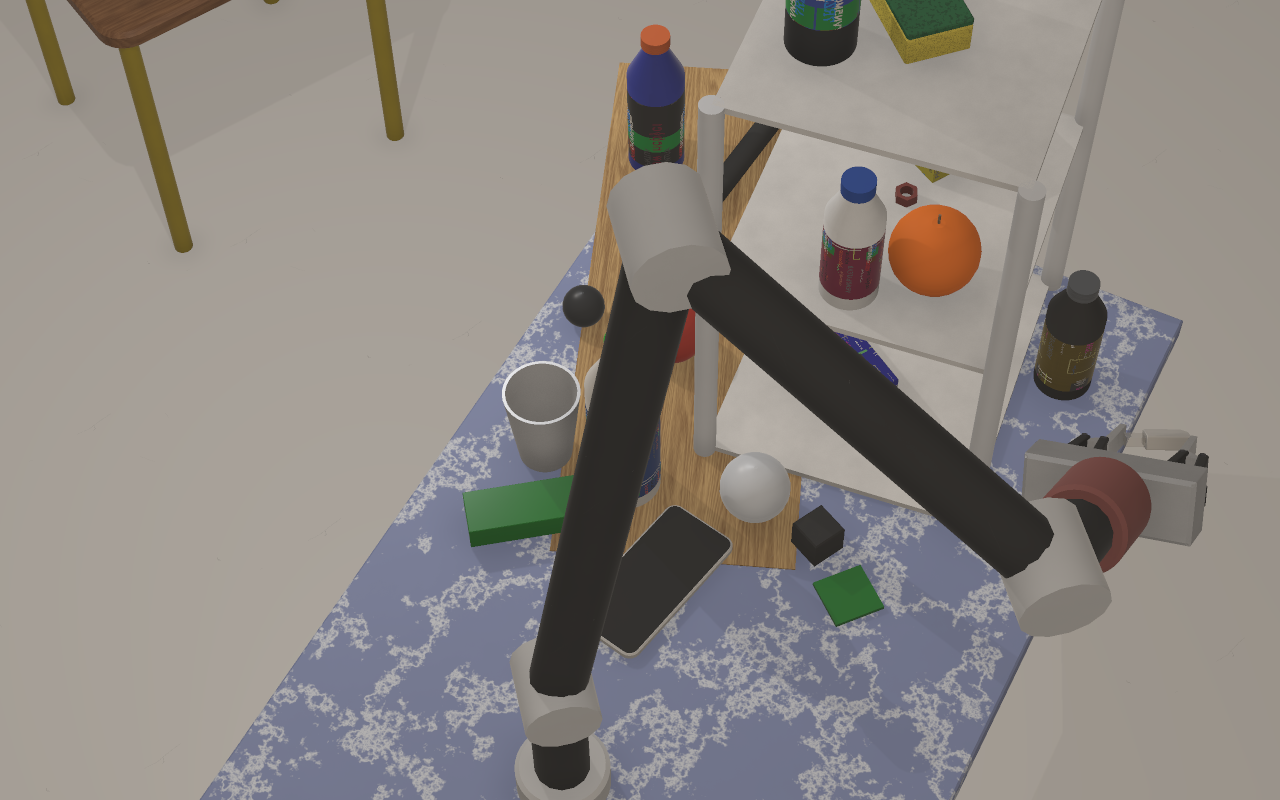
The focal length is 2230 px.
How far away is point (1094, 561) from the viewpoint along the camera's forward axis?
4.792 ft

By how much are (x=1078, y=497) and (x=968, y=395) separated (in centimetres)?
66.4

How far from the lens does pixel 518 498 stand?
6.902ft

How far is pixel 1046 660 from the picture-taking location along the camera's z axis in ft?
9.670

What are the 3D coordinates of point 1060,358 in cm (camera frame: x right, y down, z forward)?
(40.4, -4.0, 214.7)

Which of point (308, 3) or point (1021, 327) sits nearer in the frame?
point (1021, 327)

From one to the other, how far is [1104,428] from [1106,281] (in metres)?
1.187

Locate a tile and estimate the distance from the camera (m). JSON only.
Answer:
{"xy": [848, 595], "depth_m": 2.065}

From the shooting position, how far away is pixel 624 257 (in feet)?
4.518

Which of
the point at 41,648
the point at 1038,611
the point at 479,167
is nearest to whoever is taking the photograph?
the point at 1038,611

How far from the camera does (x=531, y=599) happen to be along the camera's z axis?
81.56 inches

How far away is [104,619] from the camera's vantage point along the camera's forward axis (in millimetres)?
3002

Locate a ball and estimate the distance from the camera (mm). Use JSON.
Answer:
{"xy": [755, 487], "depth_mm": 2067}

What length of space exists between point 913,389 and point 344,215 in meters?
1.441

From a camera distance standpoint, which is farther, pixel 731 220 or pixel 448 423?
pixel 448 423

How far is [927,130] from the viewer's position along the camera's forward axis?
1.760m

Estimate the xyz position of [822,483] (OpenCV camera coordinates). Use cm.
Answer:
(17.5, 8.0, 214.3)

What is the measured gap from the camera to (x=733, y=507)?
208.1 cm

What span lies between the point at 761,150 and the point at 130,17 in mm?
1072
